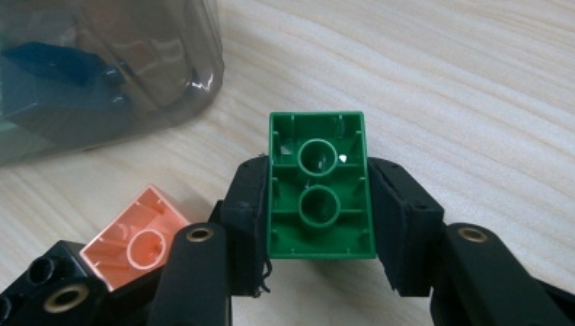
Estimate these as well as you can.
depth separation the orange brick at column 136, row 242 to the surface at column 38, row 248: 0.03 metres
the surface at column 479, row 163 distance from lens: 0.13 metres
foreground pick, the green brick at column 318, row 195 vs the surface at column 334, row 44: the green brick at column 318, row 195
farther target (the black brick at column 37, row 274, the surface at column 574, row 93): the surface at column 574, row 93
depth of the surface at column 313, row 293: 0.12 metres
measured depth of the surface at column 470, row 146: 0.13 metres
